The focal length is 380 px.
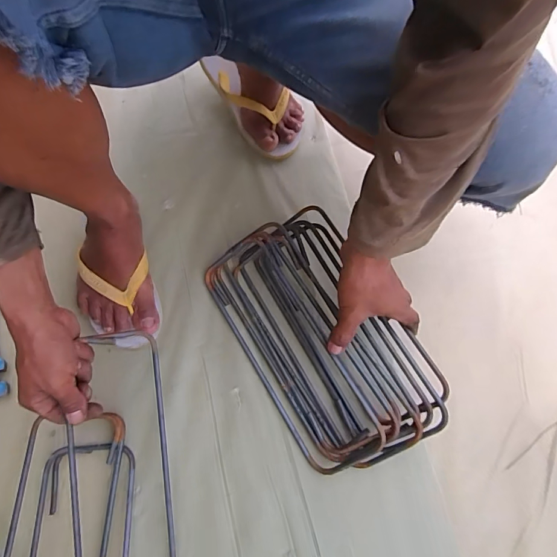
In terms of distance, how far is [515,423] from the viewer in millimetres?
531

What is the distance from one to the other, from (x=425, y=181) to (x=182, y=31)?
0.28 meters

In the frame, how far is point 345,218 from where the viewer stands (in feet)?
1.99

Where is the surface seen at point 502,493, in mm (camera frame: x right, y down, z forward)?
(256, 254, 502)

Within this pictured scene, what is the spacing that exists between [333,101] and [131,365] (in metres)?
0.40

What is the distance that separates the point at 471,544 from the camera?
1.572 feet

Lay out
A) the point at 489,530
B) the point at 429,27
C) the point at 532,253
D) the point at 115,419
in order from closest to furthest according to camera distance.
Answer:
the point at 429,27 < the point at 115,419 < the point at 489,530 < the point at 532,253

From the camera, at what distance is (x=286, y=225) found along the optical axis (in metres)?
0.54

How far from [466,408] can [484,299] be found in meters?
0.16

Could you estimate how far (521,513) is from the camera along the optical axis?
0.50 m

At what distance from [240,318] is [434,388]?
0.25m

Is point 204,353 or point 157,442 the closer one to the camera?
point 157,442

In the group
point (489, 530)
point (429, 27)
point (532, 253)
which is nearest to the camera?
point (429, 27)

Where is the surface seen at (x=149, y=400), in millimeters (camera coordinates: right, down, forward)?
(-170, 156, 469)

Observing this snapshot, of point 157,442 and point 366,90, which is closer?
point 366,90

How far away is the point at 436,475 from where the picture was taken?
49.4 cm

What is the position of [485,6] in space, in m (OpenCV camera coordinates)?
(0.147, -0.201, 0.305)

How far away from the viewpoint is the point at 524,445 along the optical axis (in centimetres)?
52.4

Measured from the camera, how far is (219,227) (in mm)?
585

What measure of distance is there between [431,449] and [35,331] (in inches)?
18.60

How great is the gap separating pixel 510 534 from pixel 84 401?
0.51 meters

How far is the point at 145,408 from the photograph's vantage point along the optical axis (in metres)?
0.47
